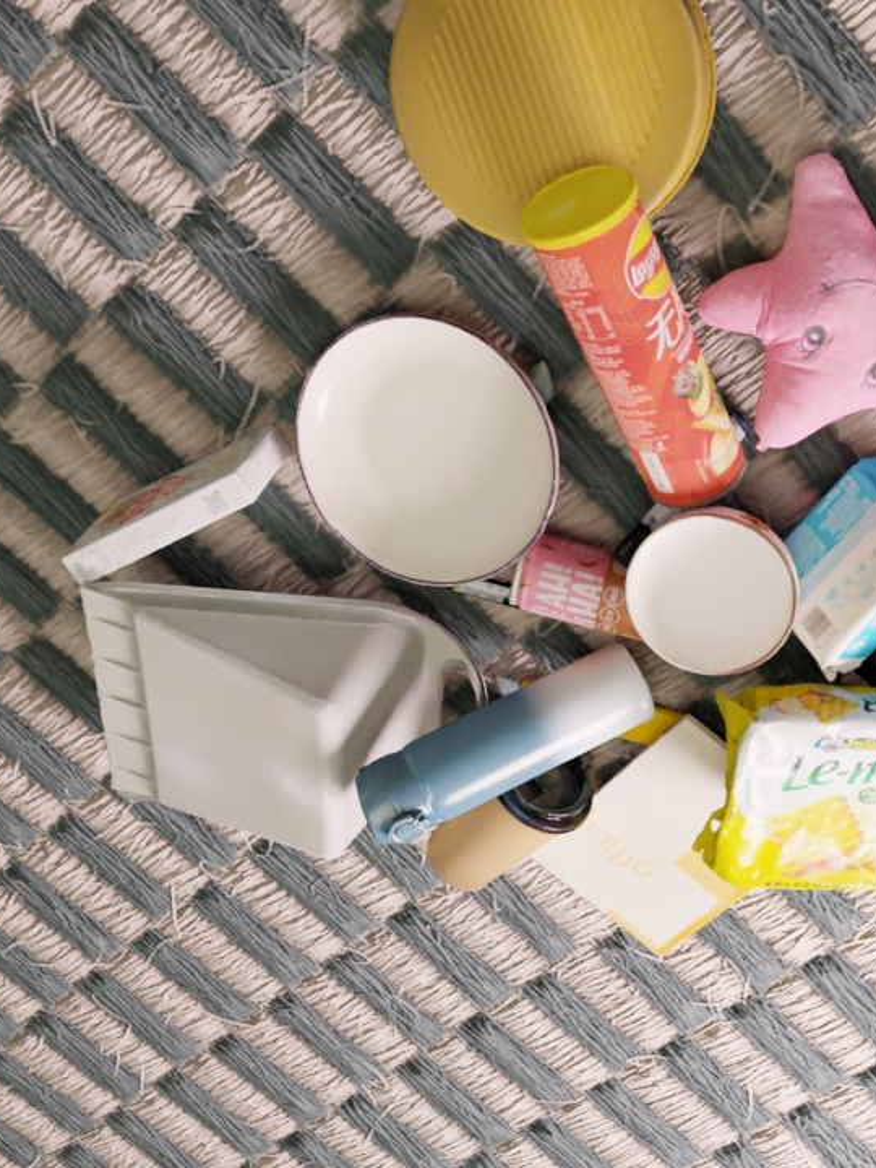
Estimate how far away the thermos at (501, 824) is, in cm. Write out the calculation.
Edges: (433, 871), (596, 789)
Physical span across the view ~ 14.1 cm
Span in pixels = sqrt((596 - 433)**2 + (871 - 789)**2) = 182 px
Focal length ~ 1490 px
Depth = focal length * physical span / span in pixels = 1490 * 14.1 / 182 = 115.4 cm
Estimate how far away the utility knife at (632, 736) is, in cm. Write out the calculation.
Edges: (493, 683), (684, 719)
Physical span across the view ~ 14.8 cm
Span in pixels = sqrt((684 - 493)**2 + (719 - 683)**2) = 194 px
Depth = focal length * physical span / span in pixels = 1490 * 14.8 / 194 = 113.7 cm
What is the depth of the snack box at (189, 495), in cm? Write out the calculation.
Edges: (65, 565), (286, 449)
Physical span across the view ~ 17.7 cm
Span in pixels = sqrt((286 - 65)**2 + (565 - 449)**2) = 250 px
Depth = focal length * physical span / span in pixels = 1490 * 17.7 / 250 = 105.5 cm
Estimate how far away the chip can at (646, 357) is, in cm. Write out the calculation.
Edges: (564, 174), (705, 502)
Physical span across the view ~ 21.9 cm
Span in pixels = sqrt((705 - 564)**2 + (502 - 174)**2) = 357 px
Depth = focal length * physical span / span in pixels = 1490 * 21.9 / 357 = 91.4 cm
